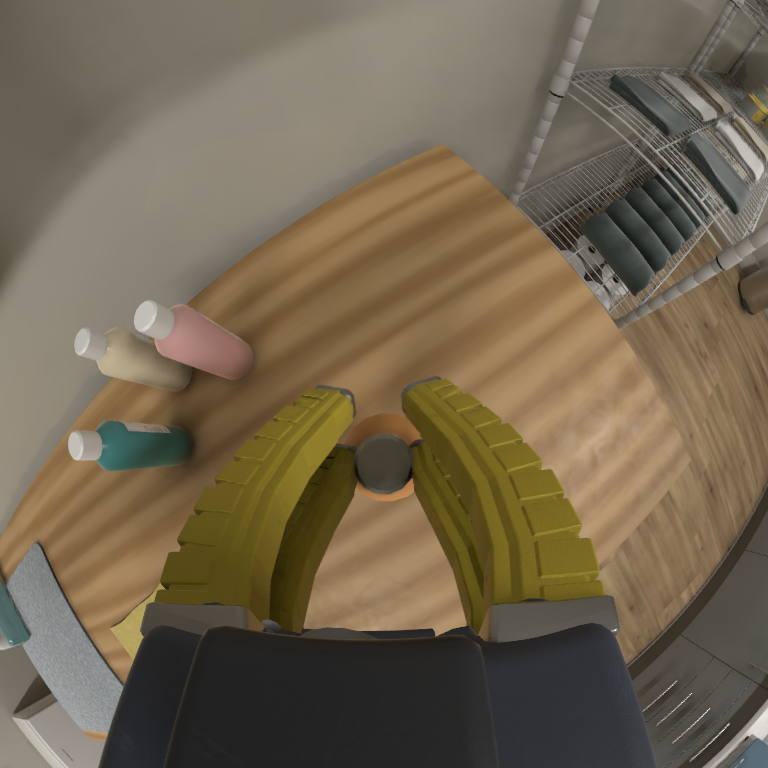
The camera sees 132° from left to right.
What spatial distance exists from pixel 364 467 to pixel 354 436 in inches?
1.65

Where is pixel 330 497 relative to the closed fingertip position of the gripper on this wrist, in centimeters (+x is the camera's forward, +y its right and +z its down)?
(-2.3, -2.0, 2.3)

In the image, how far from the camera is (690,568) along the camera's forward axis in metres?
1.013

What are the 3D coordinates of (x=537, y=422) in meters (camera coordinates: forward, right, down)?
(0.344, 0.172, 0.043)

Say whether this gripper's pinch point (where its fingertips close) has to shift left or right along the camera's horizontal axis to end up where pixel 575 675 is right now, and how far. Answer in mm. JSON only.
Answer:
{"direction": "right", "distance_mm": 30}

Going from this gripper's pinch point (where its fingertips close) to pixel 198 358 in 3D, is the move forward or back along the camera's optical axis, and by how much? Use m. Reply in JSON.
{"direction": "forward", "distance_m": 0.128}

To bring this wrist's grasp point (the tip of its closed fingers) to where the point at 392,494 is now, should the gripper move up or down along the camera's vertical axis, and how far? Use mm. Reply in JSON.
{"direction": "down", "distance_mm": 39}

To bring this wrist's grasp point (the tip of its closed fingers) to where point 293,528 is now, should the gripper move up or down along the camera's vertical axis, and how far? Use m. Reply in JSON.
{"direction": "down", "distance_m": 0.030}

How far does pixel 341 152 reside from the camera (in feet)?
1.212

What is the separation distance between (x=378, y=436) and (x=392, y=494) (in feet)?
0.160

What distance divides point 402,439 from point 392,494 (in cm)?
3.9

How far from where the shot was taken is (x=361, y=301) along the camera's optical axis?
37.7 cm

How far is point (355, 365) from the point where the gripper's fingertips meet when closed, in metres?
0.226

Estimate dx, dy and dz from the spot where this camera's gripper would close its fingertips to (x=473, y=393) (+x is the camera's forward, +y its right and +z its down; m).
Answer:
(0.208, 0.099, -0.011)

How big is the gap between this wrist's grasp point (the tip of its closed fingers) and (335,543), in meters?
0.252

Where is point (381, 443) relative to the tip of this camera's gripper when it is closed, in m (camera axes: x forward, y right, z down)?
(-0.005, 0.000, 0.004)

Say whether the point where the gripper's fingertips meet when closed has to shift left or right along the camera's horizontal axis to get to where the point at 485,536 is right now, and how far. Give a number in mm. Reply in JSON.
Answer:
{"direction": "right", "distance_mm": 24}

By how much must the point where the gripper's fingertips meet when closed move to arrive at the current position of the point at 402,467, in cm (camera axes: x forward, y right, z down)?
(-0.7, 0.9, 1.5)

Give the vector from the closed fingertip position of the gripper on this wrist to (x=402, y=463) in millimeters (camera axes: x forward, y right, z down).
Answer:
(-7, 9, 13)

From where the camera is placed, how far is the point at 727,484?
1.061 metres
